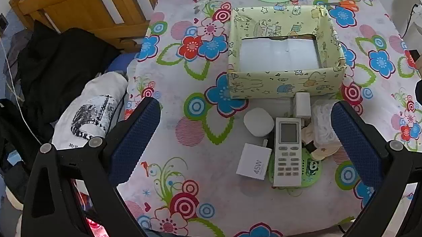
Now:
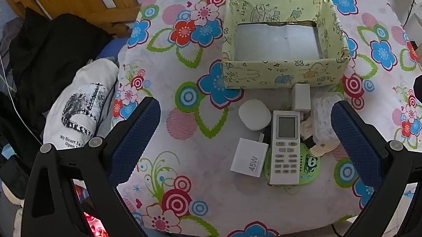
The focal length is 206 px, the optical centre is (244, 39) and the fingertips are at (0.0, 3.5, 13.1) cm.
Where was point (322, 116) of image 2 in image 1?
[322, 122]
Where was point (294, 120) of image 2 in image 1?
[295, 126]
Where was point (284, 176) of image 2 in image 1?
[287, 179]
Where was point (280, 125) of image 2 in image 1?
[282, 131]
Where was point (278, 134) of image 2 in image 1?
[280, 139]
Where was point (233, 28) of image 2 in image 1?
[238, 42]
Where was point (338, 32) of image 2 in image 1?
[335, 43]
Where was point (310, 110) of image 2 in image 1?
[311, 117]
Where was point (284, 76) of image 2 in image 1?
[285, 86]
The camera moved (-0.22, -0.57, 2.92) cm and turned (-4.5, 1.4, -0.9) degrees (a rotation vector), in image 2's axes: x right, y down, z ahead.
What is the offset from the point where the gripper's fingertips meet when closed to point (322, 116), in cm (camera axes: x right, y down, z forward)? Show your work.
Match in image 1: (322, 122)
Lens distortion: too large to triangulate
Depth ≈ 30.0 cm
Right of the camera ≈ 12.6 cm
Down from the camera ≈ 12.4 cm
From the fingertips = (right, down, depth) - fingertips = (12.6, 12.4, 30.0) - (0.0, 3.5, 13.1) = (12.6, 8.9, 16.9) cm
Between the fingers? no
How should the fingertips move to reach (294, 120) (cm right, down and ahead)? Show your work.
Match in image 1: (295, 126)
Lens distortion: too large to triangulate
Depth ≈ 30.1 cm
Right of the camera ≈ 7.9 cm
Down from the camera ≈ 12.7 cm
From the fingertips = (right, down, depth) - fingertips = (7.9, 12.7, 30.1) - (0.0, 3.5, 13.1) = (7.9, 9.2, 17.0) cm
Between the fingers? no
